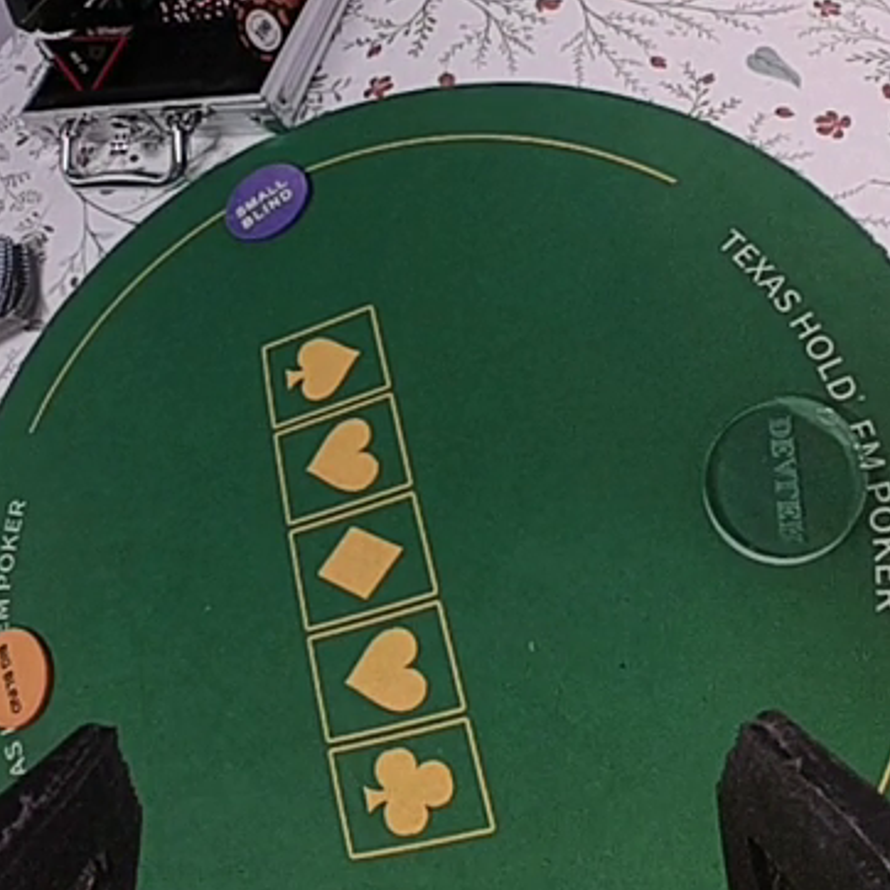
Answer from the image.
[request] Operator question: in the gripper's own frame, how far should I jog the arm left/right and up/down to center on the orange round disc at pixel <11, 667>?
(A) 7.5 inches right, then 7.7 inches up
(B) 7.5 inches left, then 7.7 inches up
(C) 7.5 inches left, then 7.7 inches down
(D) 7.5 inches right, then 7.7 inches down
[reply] (C)
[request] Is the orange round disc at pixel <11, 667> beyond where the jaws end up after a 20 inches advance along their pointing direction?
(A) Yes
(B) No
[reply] (B)
